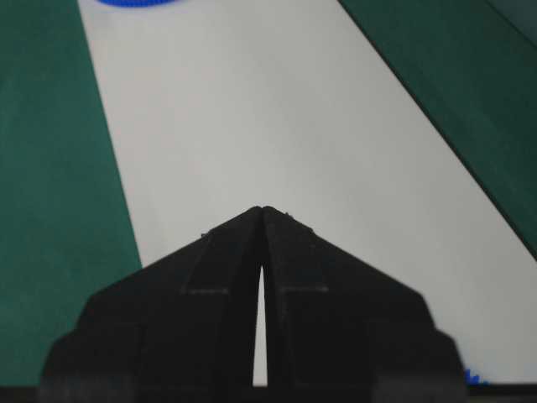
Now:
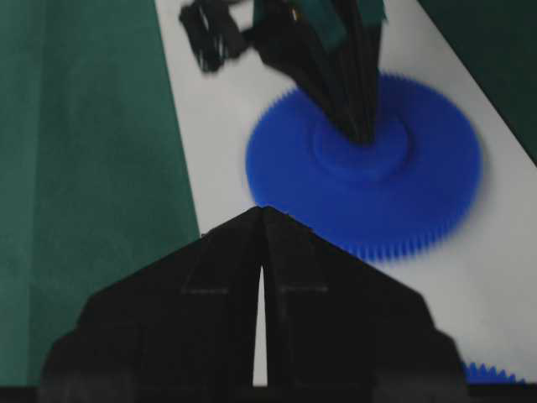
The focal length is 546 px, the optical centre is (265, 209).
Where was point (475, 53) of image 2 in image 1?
[397, 52]
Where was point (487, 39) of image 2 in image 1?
[408, 38]
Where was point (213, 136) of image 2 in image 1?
[150, 151]
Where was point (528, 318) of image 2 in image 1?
[457, 301]
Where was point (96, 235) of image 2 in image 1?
[38, 259]
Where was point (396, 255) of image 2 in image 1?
hidden
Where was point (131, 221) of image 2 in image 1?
[73, 241]
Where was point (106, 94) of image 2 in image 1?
[41, 116]
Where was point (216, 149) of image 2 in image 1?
[153, 163]
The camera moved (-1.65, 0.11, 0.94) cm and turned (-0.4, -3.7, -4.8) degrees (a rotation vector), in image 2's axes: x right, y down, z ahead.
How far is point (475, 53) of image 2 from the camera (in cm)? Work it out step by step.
Match in image 1: (397, 52)
Lens distortion: small
Without the rotation = (397, 52) rotated by (0.4, 3.7, 4.8) degrees = (448, 58)
Shift in x = 448 - 475 = -27 px
Pixels from centre = 448 - 265 = 183 px
Depth = (focal length * move right - pixels from centre * move ahead) / shift = (546 * (-1.65) - 183 * 0.94) / (-27) = (-900.9 - 172.02) / (-27) = -1072.92 / (-27) = 39.7 cm
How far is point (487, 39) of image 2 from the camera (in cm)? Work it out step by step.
Match in image 1: (408, 38)
Lens distortion: small
Without the rotation = (408, 38) rotated by (0.4, 3.7, 4.8) degrees = (461, 45)
Shift in x = 461 - 487 = -26 px
Pixels from centre = 461 - 265 = 196 px
Depth = (focal length * move right - pixels from centre * move ahead) / shift = (546 * (-1.65) - 196 * 0.94) / (-26) = (-900.9 - 184.24) / (-26) = -1085.14 / (-26) = 41.7 cm
